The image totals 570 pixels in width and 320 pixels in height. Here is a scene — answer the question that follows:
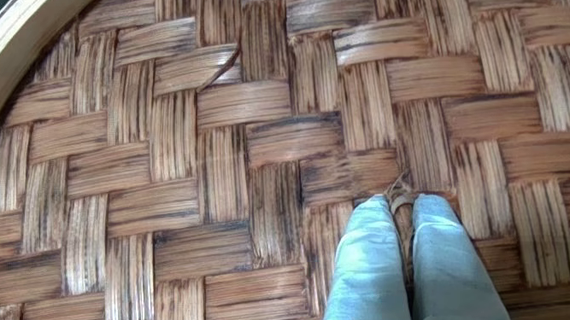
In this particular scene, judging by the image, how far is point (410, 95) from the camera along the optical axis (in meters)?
0.14

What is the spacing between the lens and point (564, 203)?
121mm

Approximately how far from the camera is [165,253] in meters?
0.14

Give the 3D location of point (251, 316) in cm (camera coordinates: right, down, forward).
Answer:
(-0.7, 3.5, 12.5)

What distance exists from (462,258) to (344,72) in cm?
6.2

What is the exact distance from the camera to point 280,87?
14.5cm

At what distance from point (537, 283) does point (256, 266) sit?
0.06 m

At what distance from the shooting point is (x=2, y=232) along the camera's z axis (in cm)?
15.1

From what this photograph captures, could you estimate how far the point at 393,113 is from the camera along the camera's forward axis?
13.5 cm

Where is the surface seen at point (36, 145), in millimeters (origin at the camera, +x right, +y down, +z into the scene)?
(-65, -3, 158)

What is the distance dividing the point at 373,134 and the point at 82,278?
7.9 cm

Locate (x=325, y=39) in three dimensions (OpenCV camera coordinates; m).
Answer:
(0.011, -0.031, 0.148)

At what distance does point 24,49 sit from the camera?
0.16 metres

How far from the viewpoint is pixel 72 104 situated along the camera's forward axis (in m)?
0.16

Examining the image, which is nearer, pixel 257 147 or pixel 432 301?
pixel 432 301

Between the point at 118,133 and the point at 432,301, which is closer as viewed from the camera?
the point at 432,301

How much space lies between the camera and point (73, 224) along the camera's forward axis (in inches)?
5.71

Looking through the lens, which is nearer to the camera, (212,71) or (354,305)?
(354,305)

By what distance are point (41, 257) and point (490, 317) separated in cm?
11.1

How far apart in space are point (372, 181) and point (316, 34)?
4.5cm

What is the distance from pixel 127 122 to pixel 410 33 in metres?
0.08
